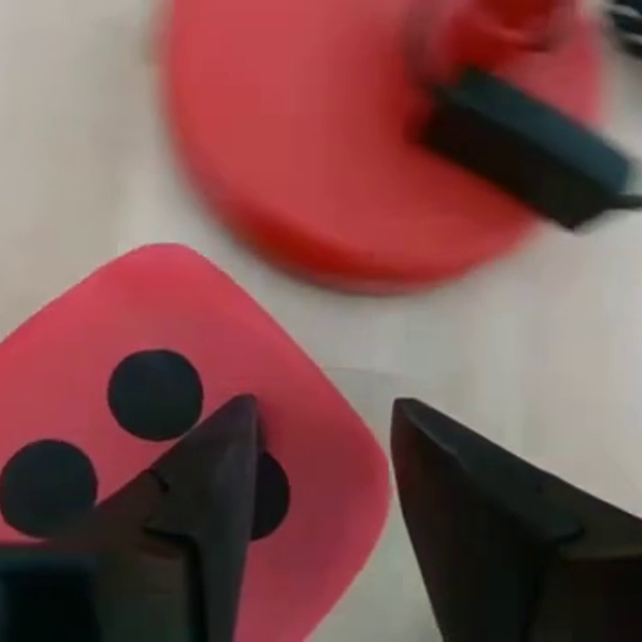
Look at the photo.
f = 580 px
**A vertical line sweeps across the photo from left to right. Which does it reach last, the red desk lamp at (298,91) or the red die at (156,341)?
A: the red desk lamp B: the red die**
A

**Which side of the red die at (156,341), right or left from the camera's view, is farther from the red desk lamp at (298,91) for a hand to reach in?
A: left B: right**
A

